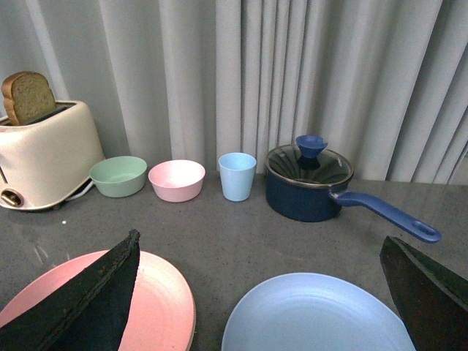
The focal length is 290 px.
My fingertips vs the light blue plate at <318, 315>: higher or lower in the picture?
In the picture, the fingertips appear higher than the light blue plate at <318, 315>.
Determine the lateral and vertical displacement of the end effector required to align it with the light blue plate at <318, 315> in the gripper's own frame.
It's 0.100 m right and 0.270 m down.
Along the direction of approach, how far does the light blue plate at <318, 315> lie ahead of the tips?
Around 0.160 m to go.
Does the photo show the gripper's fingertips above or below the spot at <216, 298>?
In the photo, the gripper's fingertips are above the spot at <216, 298>.
